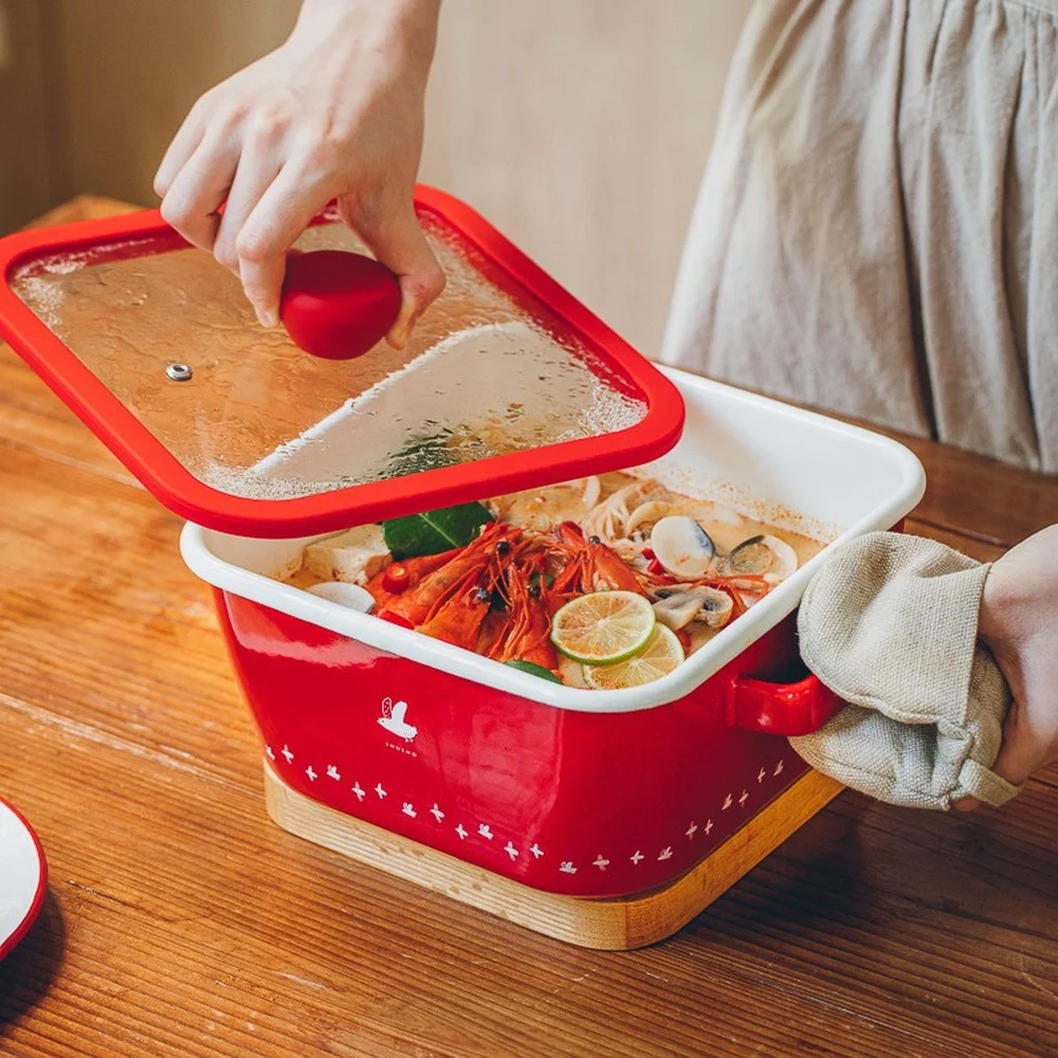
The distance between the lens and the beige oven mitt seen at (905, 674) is 92 cm.
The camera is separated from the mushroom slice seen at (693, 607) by 102 cm.
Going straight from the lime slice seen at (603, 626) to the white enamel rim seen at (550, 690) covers 10 cm.
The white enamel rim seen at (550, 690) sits 90 cm from the camera.
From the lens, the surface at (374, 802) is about 100 cm away.
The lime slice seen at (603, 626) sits 99 cm from the camera.
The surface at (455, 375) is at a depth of 101 cm.
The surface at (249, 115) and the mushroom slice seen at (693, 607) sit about 28 cm from each other.
